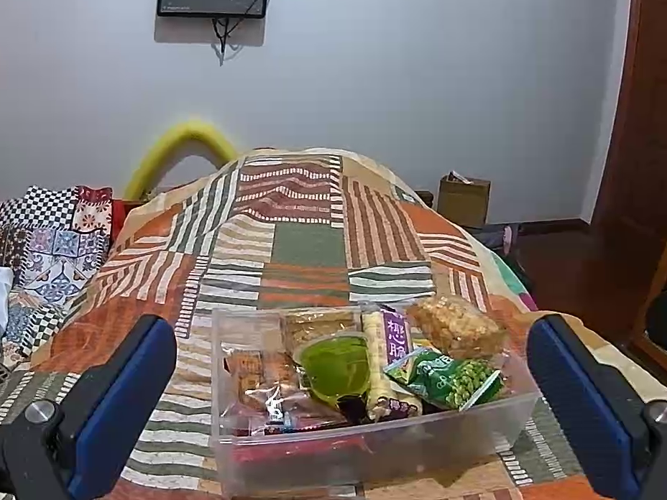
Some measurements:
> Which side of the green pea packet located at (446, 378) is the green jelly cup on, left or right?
left
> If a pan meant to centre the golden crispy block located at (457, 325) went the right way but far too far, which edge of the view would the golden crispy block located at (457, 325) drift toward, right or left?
left
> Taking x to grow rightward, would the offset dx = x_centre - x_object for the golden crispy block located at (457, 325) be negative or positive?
negative
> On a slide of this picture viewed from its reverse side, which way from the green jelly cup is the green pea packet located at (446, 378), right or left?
left
